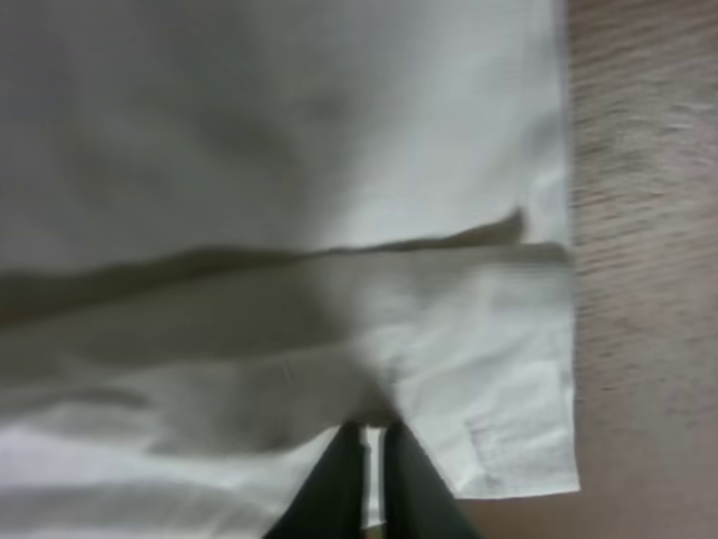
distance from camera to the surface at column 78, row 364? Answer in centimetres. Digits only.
11.1
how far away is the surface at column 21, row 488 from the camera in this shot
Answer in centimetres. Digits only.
14.9
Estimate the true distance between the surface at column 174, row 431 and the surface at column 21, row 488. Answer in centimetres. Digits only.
6.6
